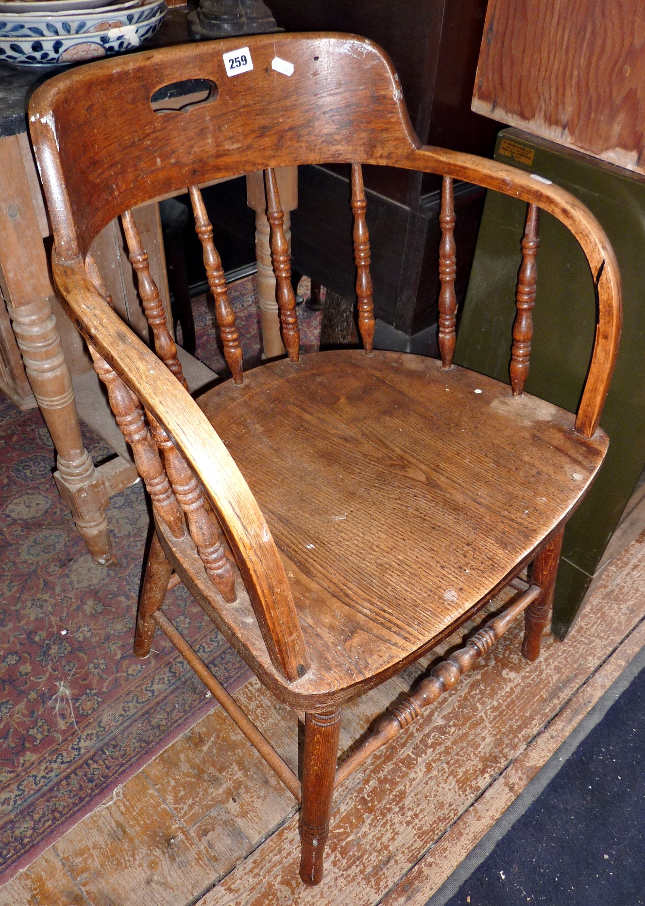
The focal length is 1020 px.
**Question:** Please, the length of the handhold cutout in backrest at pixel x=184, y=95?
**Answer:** ~0.09 meters

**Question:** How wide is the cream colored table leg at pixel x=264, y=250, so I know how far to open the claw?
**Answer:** ~0.06 meters

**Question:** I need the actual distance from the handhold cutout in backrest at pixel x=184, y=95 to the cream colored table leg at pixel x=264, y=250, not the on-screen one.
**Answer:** ~0.48 meters

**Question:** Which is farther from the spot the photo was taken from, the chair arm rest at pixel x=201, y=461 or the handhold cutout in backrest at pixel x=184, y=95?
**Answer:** the handhold cutout in backrest

